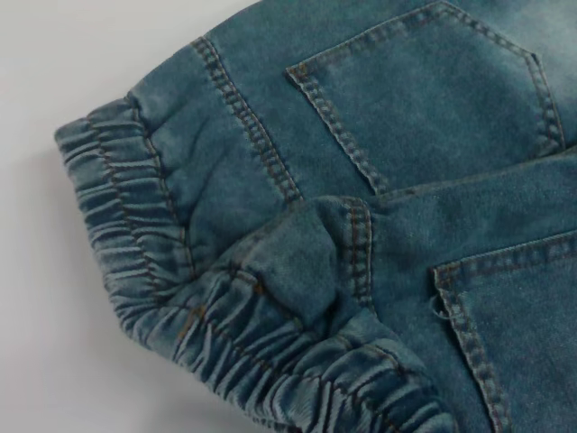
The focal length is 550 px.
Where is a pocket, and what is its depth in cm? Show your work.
Pixel: (427, 98)
Opposite edges: (329, 129), (540, 62)
Span in the image = √((540 − 329)² + (129 − 62)²) = 221 px
True span ≈ 14.2 cm
Distance = focal length × true span ÷ span in the image = 550 × 14.2 ÷ 221 = 35.3 cm
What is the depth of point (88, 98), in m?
0.33
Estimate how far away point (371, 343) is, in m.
0.27
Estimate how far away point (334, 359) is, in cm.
26.5
